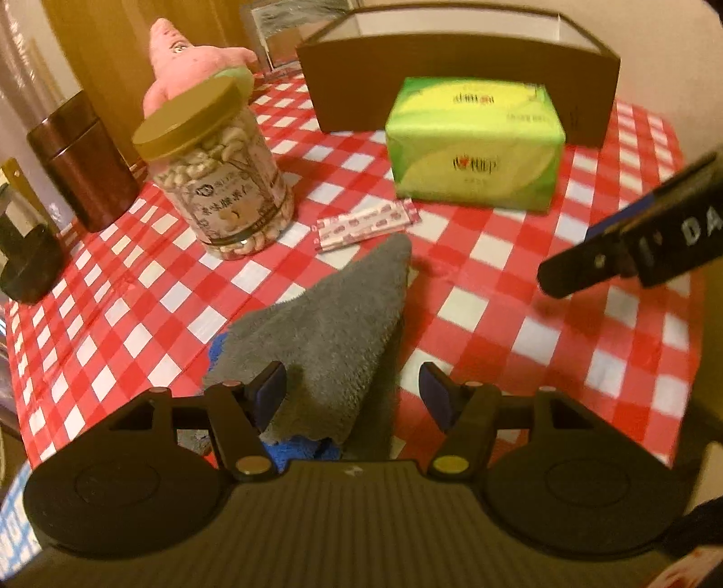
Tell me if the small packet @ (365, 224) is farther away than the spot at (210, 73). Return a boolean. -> false
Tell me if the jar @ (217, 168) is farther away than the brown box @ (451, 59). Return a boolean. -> false
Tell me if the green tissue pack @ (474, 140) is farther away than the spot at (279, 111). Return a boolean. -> false
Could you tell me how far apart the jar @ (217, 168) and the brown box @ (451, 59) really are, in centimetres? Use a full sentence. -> The real-world distance between the jar @ (217, 168) and the brown box @ (451, 59) is approximately 23.9 centimetres.
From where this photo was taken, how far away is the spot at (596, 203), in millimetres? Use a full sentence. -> The camera is separated from the spot at (596, 203) by 241 millimetres.
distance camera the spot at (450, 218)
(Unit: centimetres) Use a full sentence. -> Relative to the camera, the spot at (450, 218) sits at a depth of 26.3 centimetres.
